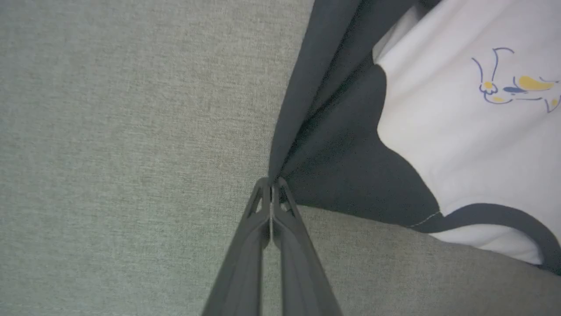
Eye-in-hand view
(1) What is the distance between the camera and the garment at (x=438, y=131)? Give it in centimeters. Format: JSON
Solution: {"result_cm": 13.3}
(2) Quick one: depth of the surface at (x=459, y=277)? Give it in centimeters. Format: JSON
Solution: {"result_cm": 13.9}
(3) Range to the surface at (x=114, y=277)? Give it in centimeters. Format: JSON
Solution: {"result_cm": 12.4}
